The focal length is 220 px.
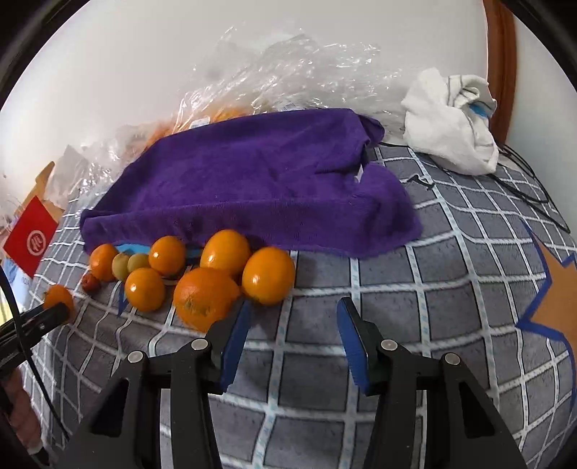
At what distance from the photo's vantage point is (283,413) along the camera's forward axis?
9.1 cm

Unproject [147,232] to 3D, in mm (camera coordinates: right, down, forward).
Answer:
(-133, -12, 173)

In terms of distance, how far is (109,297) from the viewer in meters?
0.154

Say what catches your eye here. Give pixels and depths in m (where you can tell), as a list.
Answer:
- white cloth (451, 119): 0.161 m
- smooth orange (269, 275): 0.123 m
- held orange (58, 298)

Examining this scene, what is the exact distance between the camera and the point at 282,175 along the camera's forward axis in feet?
0.707

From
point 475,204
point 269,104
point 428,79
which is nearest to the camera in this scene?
point 475,204

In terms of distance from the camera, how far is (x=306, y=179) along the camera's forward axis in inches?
8.07

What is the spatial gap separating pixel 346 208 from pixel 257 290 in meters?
0.073

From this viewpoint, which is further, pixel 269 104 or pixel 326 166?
pixel 269 104

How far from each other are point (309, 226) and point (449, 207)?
0.123 m

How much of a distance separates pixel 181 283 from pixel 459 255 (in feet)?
0.600

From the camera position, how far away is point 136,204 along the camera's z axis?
24.0 cm

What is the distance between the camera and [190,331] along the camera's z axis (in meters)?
0.129

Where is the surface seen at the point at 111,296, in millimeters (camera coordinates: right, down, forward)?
(-172, 48, 154)

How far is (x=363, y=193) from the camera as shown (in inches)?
5.31

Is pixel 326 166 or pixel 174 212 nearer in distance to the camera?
pixel 174 212

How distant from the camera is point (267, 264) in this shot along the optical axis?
126mm

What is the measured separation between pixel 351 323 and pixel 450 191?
181 mm
